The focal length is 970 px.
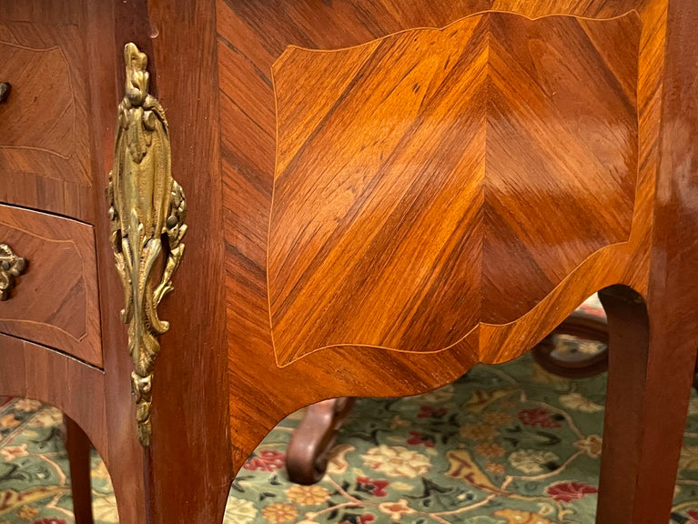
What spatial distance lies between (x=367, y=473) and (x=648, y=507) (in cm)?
82

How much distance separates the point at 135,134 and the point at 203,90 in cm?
5

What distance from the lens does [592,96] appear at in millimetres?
824

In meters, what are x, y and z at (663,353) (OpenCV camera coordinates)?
(0.31, 0.09, 0.99)

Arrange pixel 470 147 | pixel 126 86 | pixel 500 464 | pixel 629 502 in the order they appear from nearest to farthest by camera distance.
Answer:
1. pixel 126 86
2. pixel 470 147
3. pixel 629 502
4. pixel 500 464

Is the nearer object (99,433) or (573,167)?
(99,433)

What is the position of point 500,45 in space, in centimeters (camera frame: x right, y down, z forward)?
(11, -16, 72)

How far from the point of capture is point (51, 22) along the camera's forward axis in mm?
531

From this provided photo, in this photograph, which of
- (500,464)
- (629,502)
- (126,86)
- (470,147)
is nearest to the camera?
(126,86)

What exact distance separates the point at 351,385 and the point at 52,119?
0.28 m

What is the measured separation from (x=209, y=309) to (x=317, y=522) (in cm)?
115

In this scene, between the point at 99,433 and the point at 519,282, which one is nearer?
the point at 99,433

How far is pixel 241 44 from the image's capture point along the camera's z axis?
1.79ft

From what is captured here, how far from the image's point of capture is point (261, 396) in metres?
0.63

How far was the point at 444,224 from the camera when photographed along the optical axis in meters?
0.72

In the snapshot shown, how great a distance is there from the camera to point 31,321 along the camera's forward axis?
25.2 inches

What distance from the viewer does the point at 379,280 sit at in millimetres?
690

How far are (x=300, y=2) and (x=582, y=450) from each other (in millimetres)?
1497

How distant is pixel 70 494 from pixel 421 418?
713mm

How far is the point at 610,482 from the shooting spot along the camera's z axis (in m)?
1.06

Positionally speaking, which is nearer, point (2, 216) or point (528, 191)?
point (2, 216)

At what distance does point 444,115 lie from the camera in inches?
27.4

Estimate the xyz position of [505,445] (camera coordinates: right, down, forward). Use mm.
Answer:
(297, 349, 1918)
